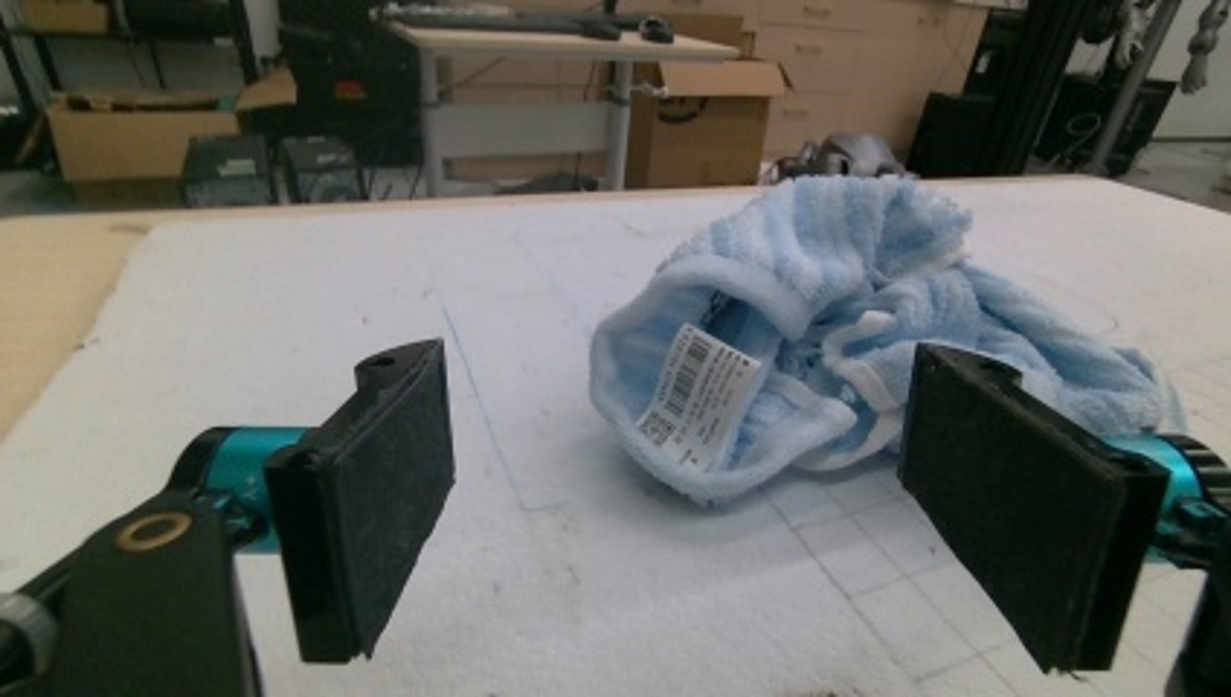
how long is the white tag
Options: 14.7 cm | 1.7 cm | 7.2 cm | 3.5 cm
3.5 cm

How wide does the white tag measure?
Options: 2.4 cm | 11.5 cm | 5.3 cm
2.4 cm

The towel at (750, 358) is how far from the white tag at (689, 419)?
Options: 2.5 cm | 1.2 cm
2.5 cm

